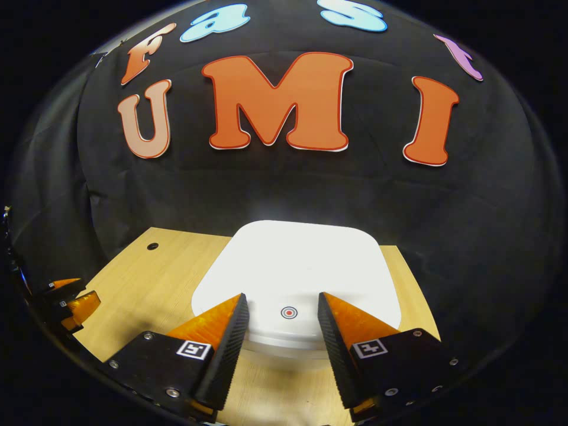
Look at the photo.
Camera-to-tabletop at (148, 284) range? Give it in metres. Round it. Leave out the unit.
0.45
Camera-to-point (364, 325) range? Give it in metres. Round it. Leave out the unit.
0.09
Camera-to-point (364, 170) range? Give it in metres. Round it. Leave out the unit.
0.43
Camera-to-point (347, 119) range? Give it in metres. Round it. Leave out the unit.
0.35
Camera-to-point (325, 208) range? Give it in metres. Round it. Leave out the unit.
0.53
Camera-to-point (270, 103) range? Give it in metres. Round it. Leave out the unit.
0.35
Can you tell how far point (404, 225) is from the camera? Give it in metres. Round it. Leave out the unit.
0.52
Find the depth of point (347, 154). Give it in metres. Round it. Leave out the unit.
0.41
